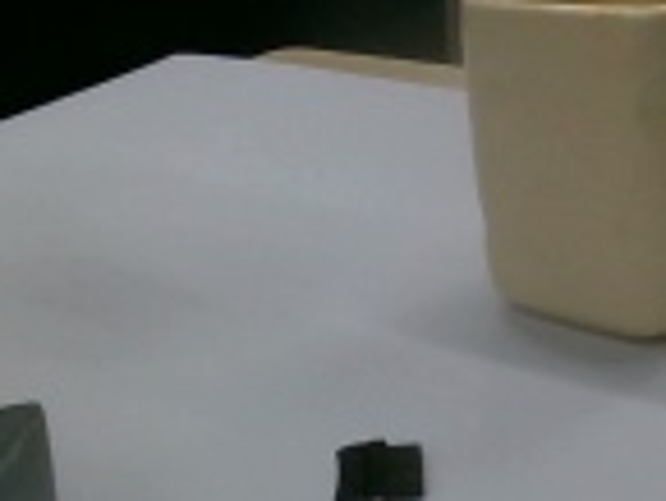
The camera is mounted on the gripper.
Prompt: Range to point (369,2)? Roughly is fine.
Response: It's about 142 cm away.

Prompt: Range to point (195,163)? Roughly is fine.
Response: It's about 56 cm away.

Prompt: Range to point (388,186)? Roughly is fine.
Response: It's about 49 cm away.

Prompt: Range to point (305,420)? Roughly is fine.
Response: It's about 32 cm away.

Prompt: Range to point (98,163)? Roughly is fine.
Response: It's about 58 cm away.

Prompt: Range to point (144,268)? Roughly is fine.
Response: It's about 45 cm away.

